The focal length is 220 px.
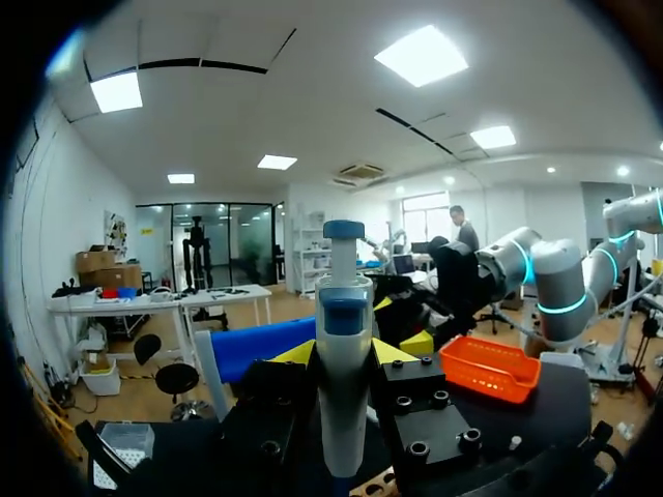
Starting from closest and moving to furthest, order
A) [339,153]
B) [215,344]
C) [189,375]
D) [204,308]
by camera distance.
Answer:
[215,344] → [189,375] → [204,308] → [339,153]

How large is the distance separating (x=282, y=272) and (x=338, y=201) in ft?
8.106

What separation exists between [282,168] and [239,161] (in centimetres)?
85.8

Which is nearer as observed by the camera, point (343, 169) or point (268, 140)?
point (268, 140)

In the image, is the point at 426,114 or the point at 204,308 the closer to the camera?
the point at 426,114

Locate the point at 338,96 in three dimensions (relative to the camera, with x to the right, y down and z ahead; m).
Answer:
(-0.036, -1.643, 1.788)

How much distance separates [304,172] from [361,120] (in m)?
2.140

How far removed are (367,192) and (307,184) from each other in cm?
169.0

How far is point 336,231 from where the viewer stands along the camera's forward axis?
86 millimetres

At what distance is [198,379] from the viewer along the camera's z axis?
102.0cm

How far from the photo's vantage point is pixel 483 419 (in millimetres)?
310

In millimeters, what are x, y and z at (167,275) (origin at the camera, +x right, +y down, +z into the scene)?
(-4334, 427, 4193)

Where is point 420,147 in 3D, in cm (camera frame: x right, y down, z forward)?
(122.0, -173.6, 296.2)

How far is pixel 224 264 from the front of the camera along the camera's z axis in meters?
5.121

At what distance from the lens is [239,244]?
5.369 metres

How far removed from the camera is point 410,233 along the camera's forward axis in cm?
635.5

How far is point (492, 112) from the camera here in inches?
64.53

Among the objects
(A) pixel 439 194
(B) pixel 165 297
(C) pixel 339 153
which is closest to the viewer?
(B) pixel 165 297

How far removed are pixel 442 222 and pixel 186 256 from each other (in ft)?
18.715

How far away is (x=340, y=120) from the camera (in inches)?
89.84

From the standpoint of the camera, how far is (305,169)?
156.91 inches

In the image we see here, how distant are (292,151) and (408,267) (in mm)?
2462

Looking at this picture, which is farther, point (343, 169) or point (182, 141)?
point (343, 169)
